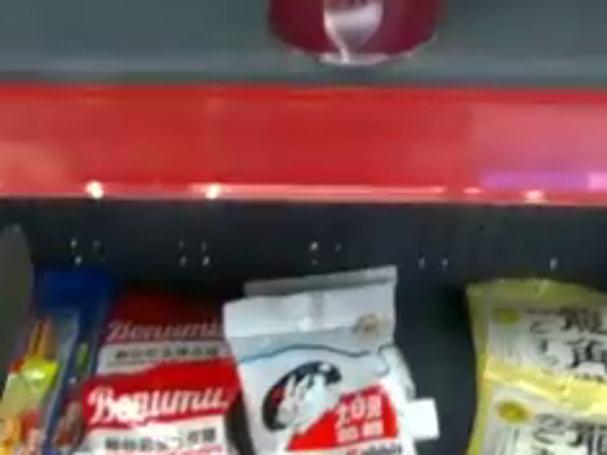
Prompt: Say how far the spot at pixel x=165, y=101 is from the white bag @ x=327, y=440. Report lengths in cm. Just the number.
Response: 39.2

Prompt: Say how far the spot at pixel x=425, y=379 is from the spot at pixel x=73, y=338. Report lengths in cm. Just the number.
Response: 30.2

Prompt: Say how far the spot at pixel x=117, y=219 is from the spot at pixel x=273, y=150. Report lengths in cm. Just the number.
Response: 46.5

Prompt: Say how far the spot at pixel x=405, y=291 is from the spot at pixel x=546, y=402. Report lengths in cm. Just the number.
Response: 17.2

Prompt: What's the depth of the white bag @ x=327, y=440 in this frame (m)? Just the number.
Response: 0.631

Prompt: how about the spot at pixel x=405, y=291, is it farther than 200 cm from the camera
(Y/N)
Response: N.

